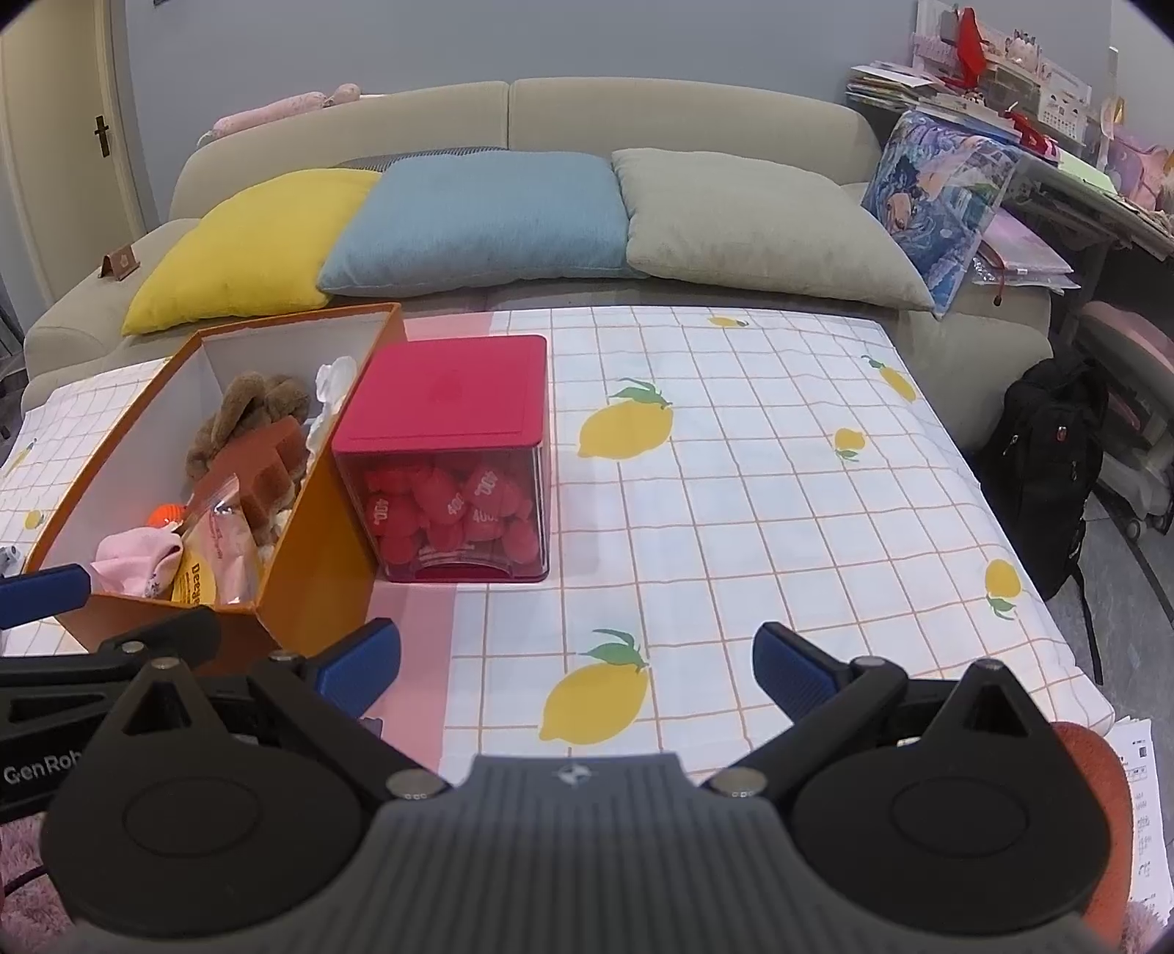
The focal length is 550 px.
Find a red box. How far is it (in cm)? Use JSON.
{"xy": [442, 455], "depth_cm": 29.5}
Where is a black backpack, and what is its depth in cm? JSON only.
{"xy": [1037, 468], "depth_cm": 65.6}
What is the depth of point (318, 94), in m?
1.10
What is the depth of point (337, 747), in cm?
6.0
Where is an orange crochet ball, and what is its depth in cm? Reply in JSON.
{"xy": [165, 514], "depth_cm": 33.5}
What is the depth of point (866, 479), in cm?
42.8
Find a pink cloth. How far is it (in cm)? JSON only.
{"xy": [136, 561], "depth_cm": 25.4}
